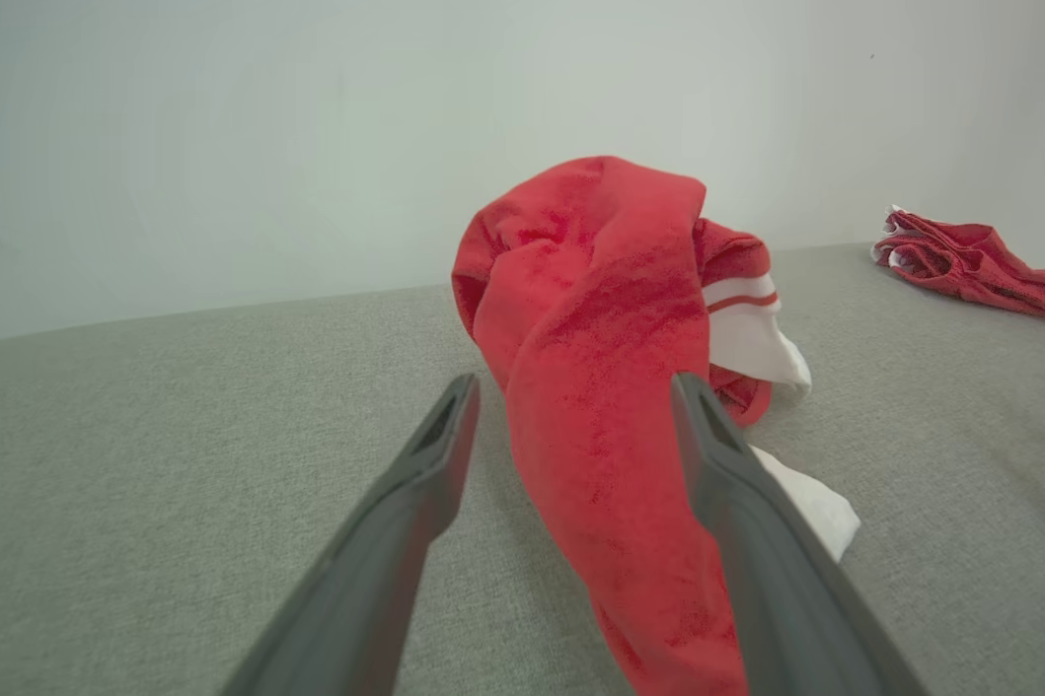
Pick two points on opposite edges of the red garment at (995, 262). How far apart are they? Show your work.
True span ≈ 5.2 cm
Endpoints: (986, 303), (1001, 240)
Span in the image = sqrt((1001 - 986)^2 + (303 - 240)^2) = 65 px
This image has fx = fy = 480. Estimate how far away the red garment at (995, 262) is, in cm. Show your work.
Distance from the camera = focal length * true span / span in the image = 480 * 5.2 / 65 = 38.4 cm
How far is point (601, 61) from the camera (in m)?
0.497
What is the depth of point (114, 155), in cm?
39.0
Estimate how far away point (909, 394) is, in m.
0.276
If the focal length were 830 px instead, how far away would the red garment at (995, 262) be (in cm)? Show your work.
Distance from the camera = focal length * true span / span in the image = 830 * 5.2 / 65 = 66.4 cm
